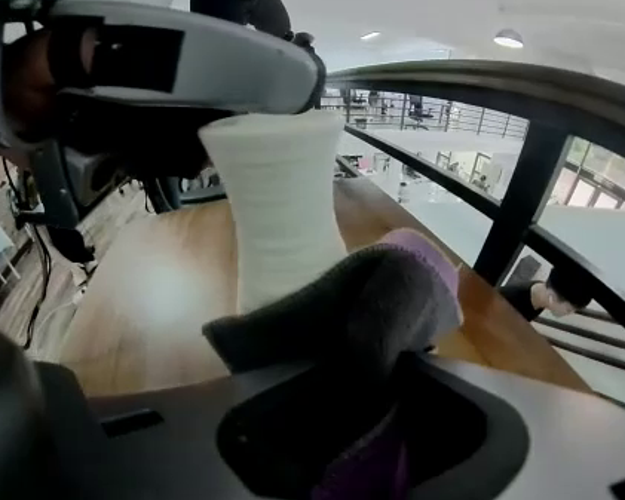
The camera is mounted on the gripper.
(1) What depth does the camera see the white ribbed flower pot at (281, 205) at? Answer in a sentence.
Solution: The estimated depth of the white ribbed flower pot at (281, 205) from the camera is 3.4 inches.
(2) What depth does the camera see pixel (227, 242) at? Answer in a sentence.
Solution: The estimated depth of pixel (227, 242) from the camera is 15.0 inches.
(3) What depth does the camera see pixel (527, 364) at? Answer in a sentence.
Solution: The estimated depth of pixel (527, 364) from the camera is 6.0 inches.
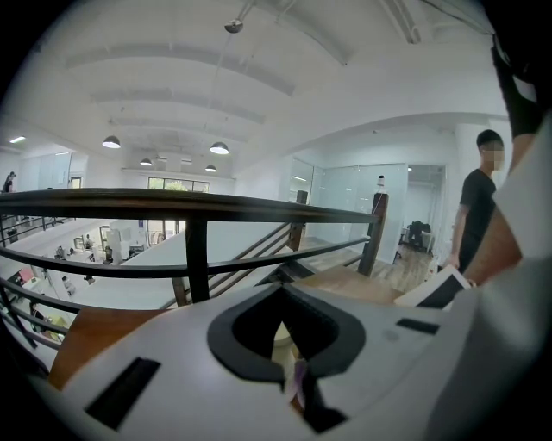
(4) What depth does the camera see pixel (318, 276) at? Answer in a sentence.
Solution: The estimated depth of pixel (318, 276) from the camera is 20.1 inches.
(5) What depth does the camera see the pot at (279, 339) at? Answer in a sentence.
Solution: The estimated depth of the pot at (279, 339) from the camera is 8.7 inches.
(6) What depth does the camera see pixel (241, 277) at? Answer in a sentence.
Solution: The estimated depth of pixel (241, 277) from the camera is 76.9 inches.
